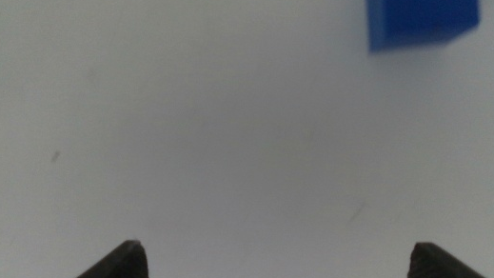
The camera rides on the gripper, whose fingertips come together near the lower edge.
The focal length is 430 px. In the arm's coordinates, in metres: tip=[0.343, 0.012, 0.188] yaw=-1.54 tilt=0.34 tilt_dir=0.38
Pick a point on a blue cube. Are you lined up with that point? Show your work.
Blue cube: at (420, 14)
Where the gripper would land: (296, 194)
Offset right in the image: about 0.066 m
Offset up in the image: about 0.104 m
Image right, in the arm's axes = (cos(yaw), sin(yaw)) = (cos(-1.54), sin(-1.54)) = (0.031, -1.000)
Image up, in the arm's axes = (-sin(yaw), cos(yaw)) = (1.000, 0.031)
Move = offset right * image right + offset up * image up = 0.066 * (0.031, -1.000) + 0.104 * (1.000, 0.031) = (0.106, -0.063) m
New position = tip + move = (0.343, 0.012) + (0.106, -0.063) = (0.449, -0.051) m
Distance to move = sqrt(0.106^2 + (-0.063)^2) = 0.123 m
Lined up (within 0.02 m)? 0.123 >= 0.02, so no
